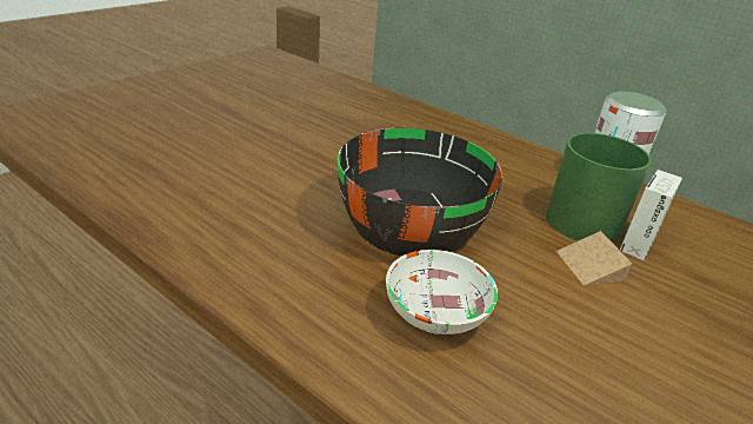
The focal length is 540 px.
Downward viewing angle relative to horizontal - 33 deg
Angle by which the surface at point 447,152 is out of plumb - 8 deg
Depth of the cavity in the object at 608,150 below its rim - 9.0 cm
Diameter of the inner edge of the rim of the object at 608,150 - 8.0 cm
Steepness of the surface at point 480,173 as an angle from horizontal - 80 deg
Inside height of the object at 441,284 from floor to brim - 2.6 cm
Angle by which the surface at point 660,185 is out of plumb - 89 deg
